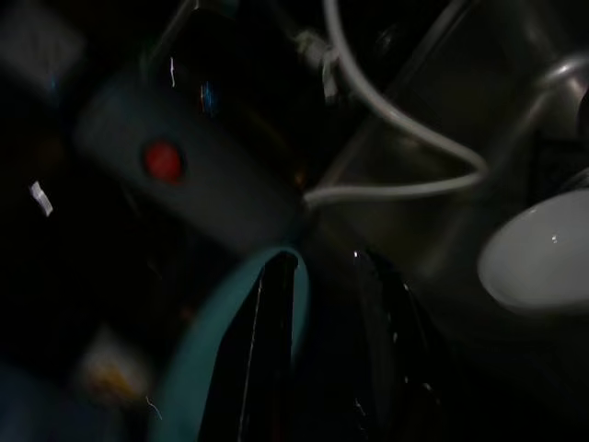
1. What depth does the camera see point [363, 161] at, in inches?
approx. 19.7 in
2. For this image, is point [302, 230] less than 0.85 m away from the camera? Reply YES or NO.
YES
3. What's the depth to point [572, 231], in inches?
approx. 13.9 in
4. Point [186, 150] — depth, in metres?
approx. 0.388 m
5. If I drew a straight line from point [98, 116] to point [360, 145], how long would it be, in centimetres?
approx. 31.4 cm
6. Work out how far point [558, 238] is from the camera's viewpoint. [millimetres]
approx. 359 mm
